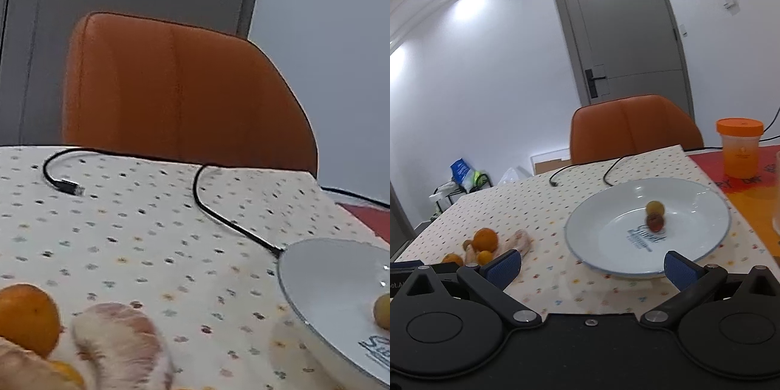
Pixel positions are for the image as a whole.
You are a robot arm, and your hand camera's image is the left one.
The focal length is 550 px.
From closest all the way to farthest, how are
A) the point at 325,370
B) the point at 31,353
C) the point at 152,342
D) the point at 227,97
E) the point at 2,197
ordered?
1. the point at 31,353
2. the point at 152,342
3. the point at 325,370
4. the point at 2,197
5. the point at 227,97

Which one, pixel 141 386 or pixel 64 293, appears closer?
pixel 141 386

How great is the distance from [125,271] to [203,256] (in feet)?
0.26

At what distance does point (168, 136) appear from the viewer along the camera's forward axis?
79.9 centimetres

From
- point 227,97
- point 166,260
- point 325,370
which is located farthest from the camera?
point 227,97

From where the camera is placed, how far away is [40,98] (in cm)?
172.1

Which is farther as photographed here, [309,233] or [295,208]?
[295,208]

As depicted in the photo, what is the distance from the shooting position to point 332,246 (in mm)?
421

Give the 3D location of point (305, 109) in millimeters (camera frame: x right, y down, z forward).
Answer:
(332, -259, 1602)

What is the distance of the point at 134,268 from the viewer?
1.241 feet

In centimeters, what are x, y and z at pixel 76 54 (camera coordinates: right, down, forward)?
(-14.0, -17.7, 65.6)

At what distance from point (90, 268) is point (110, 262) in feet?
0.06

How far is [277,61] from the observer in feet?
5.70

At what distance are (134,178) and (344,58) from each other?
1.07 meters

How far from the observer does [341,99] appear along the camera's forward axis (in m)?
1.46

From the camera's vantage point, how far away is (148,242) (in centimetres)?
42.8

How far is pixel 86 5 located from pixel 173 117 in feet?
3.39

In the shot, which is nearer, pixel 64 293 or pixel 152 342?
pixel 152 342

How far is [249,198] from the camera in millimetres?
575

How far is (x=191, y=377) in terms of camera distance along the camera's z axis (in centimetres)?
28.4

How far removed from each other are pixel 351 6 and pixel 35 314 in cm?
140.1

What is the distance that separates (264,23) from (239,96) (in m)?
1.06

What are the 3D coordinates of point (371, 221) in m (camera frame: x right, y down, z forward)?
(0.221, 0.026, 0.661)
